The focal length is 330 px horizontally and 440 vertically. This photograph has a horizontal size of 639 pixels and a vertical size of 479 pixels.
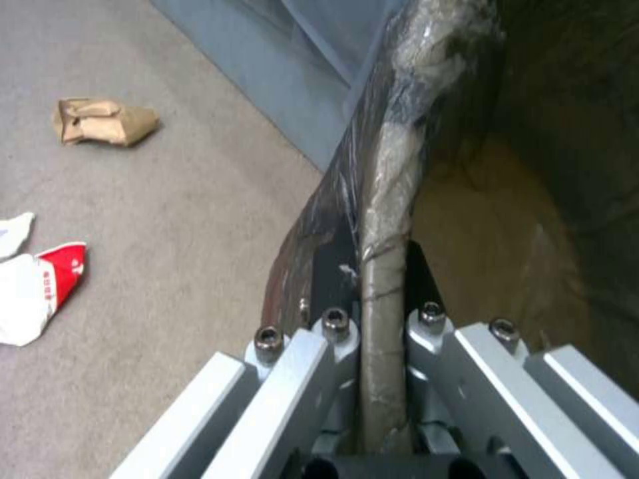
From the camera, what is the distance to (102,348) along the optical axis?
17.25 inches

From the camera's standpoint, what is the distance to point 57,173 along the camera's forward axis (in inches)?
24.30

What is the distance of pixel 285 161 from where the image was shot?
0.643 m

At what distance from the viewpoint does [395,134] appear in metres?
0.098

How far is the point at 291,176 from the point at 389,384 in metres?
0.553

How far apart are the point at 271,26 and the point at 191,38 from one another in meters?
0.451

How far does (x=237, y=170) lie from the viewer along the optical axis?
2.065 feet

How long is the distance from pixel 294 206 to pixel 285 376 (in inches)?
20.28

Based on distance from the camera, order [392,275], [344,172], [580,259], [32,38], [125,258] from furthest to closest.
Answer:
[32,38] > [125,258] > [580,259] > [344,172] > [392,275]

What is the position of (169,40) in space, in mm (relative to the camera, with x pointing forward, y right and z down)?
(910, -419, -429)

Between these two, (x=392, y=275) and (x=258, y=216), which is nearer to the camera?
(x=392, y=275)

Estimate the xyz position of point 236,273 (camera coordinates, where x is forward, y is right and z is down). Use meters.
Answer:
(0.509, -0.127, 0.036)

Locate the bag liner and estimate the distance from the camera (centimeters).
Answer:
(399, 132), 9.8 centimeters

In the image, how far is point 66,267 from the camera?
478 mm

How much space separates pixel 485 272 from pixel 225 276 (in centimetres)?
39.7

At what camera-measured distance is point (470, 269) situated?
19.7 centimetres

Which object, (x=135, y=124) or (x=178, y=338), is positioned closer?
(x=178, y=338)

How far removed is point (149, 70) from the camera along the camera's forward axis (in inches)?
32.39
